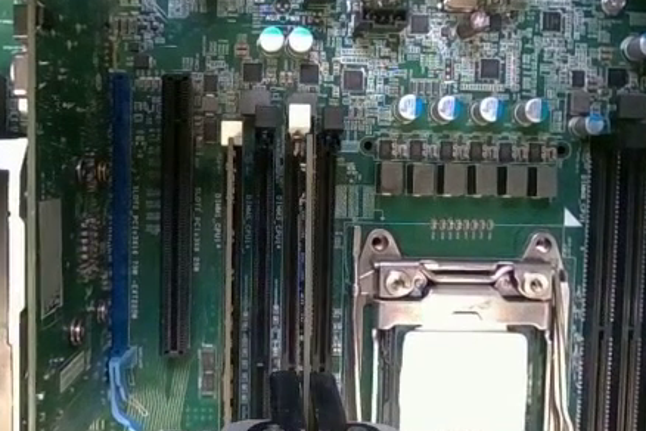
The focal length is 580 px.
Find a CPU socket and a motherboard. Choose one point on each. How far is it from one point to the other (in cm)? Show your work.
CPU socket: at (459, 338), depth: about 19.1 cm
Motherboard: at (157, 14), depth: about 19.0 cm
Gap in the image plane: about 14.6 cm
Depth gap = 19.1 - 19.0 = 0.1 cm
Total distance = sqrt(gap in the image plane^2 + depth gap^2) = sqrt(14.6^2 + 0.1^2) = 14.6 cm
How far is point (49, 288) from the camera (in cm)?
13.1
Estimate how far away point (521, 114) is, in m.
0.19
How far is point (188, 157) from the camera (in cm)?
19.0
